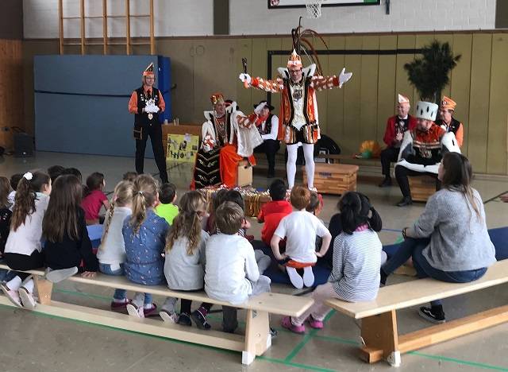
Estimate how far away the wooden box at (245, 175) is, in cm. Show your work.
Endpoints: (244, 160), (244, 186)
True size ~ 30.9 cm
Size in the image = 186 - 160 = 26 px
Focal length ~ 670 px
Distance = focal length * true size / size in the image = 670 * 30.9 / 26 = 796.3 cm
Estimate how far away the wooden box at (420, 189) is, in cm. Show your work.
Endpoints: (409, 188), (436, 188)
True size ~ 29.2 cm
Size in the image = 436 - 409 = 27 px
Distance = focal length * true size / size in the image = 670 * 29.2 / 27 = 724.6 cm
